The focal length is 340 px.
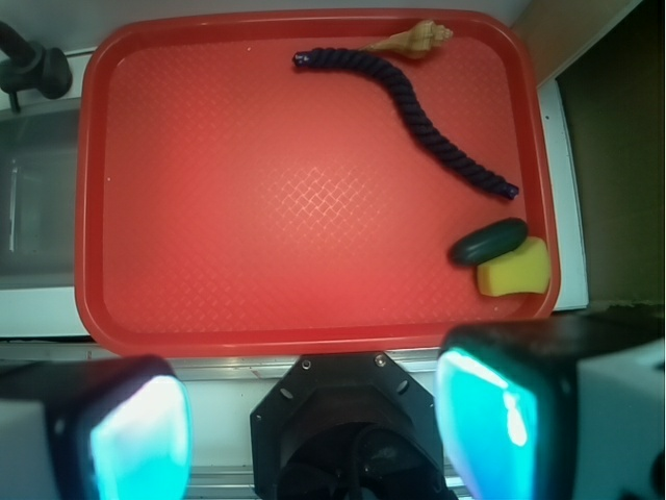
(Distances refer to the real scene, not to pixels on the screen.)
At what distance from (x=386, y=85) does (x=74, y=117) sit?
321 mm

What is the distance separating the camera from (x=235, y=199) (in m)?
0.321

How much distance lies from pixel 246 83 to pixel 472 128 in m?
0.227

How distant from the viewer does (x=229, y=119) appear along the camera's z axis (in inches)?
12.89

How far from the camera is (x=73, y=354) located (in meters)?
0.320

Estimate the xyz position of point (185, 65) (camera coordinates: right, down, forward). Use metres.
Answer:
(-0.130, -0.189, 0.331)

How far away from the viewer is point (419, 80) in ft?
1.094

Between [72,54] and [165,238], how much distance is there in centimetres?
23.5

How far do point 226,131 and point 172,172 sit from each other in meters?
0.064

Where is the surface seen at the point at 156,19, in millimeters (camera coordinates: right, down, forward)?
(-158, -233, 320)

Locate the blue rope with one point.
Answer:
[416, 120]

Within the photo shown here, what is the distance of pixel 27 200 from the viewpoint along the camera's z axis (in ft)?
1.087

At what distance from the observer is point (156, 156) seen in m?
0.324

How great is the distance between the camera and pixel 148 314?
1.020 feet

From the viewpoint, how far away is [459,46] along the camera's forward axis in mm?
338
